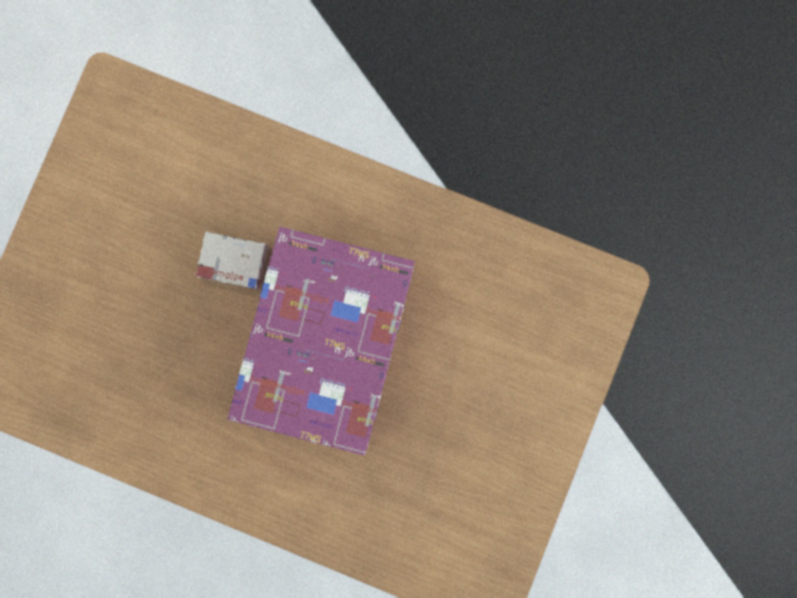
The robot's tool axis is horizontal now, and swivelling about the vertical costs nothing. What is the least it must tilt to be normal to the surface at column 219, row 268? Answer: around 90 degrees
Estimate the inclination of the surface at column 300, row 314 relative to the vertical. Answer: around 90 degrees
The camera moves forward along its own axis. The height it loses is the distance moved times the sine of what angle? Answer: around 86 degrees
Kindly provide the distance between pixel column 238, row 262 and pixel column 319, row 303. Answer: around 4in
